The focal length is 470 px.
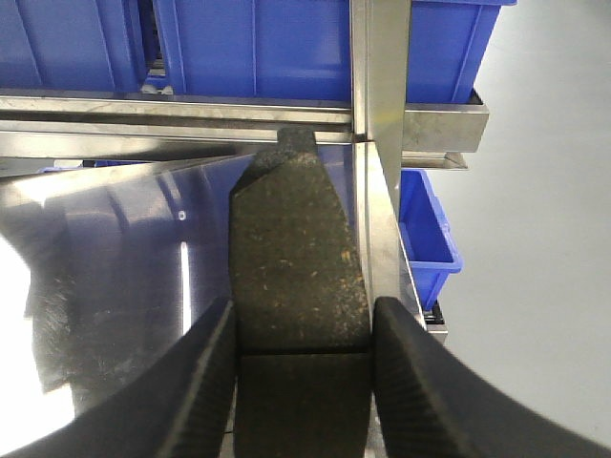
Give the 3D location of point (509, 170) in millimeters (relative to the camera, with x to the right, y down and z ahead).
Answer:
(764, -167, 1769)

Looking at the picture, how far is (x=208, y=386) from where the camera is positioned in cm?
8.4

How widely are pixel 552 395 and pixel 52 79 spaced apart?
48.24 inches

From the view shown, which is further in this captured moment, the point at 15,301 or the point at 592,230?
the point at 592,230

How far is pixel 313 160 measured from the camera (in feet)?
0.420

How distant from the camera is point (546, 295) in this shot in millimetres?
1349

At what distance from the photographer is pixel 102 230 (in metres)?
0.528

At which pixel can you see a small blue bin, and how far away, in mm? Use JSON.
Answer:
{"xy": [424, 224], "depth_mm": 1153}

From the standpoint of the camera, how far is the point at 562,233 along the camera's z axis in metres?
1.525

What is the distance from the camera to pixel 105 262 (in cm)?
48.8

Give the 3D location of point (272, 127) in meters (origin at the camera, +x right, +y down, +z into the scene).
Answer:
(-0.044, -0.121, 0.652)

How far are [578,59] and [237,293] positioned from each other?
2761mm

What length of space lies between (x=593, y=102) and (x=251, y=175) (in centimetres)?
237.8

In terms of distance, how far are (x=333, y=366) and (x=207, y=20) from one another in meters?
0.589

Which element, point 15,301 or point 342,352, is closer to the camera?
point 342,352

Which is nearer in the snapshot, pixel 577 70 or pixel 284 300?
pixel 284 300

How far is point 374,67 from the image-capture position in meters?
0.552

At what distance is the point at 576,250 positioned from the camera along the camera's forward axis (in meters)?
1.469
